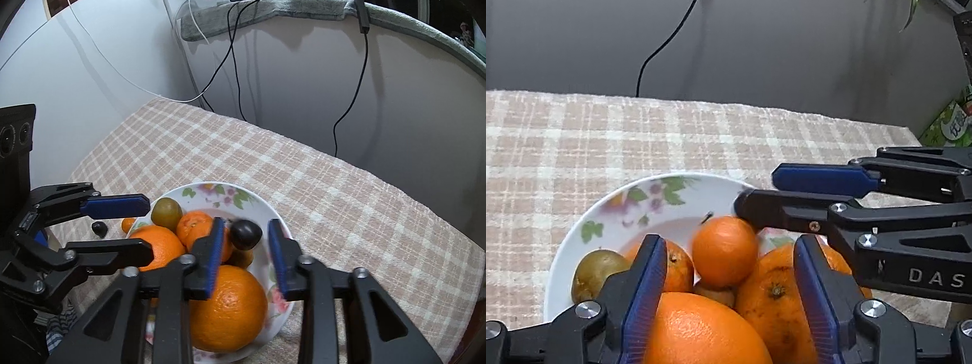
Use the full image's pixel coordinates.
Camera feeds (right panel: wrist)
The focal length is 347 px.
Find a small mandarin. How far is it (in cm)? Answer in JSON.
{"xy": [725, 251], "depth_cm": 16.2}
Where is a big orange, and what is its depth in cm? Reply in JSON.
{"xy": [701, 360], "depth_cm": 11.3}
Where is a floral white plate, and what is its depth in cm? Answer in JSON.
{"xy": [603, 225], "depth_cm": 17.6}
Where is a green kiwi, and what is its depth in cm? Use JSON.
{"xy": [594, 273], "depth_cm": 13.7}
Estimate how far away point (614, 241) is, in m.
0.179
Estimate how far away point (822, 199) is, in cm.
15.3
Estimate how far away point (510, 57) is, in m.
0.363
